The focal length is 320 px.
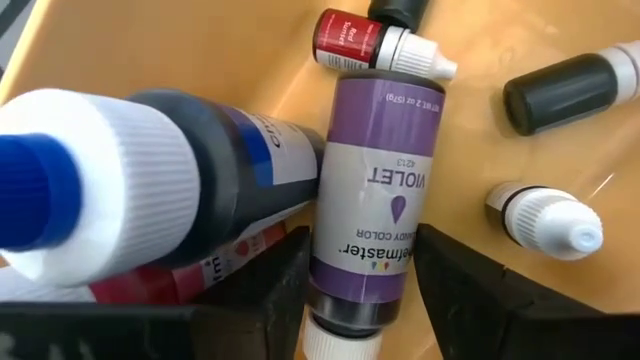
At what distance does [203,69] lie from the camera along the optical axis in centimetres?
10.4

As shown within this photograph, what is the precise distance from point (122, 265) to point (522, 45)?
133 mm

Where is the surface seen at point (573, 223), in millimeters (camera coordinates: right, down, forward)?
(59, 9, 75)

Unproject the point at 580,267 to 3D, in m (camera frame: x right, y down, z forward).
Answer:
(0.080, 0.026, 0.099)

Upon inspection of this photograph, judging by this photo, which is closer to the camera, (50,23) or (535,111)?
(50,23)

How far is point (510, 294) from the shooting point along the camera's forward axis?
6.1 cm

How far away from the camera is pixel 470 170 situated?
119 mm

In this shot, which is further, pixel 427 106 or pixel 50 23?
pixel 427 106

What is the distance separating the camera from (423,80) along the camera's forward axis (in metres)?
0.09

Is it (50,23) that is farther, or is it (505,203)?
(505,203)

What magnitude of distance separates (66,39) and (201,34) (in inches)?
1.38

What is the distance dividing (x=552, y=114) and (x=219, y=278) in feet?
0.36

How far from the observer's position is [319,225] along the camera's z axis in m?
0.10

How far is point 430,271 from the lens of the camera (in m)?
0.09

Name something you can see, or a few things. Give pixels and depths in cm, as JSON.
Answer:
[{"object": "violet food coloring bottle", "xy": [369, 200], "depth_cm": 8.8}]

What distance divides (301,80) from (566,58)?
0.312 ft

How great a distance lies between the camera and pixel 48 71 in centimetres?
7.1

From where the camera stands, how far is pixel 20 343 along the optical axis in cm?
3.6
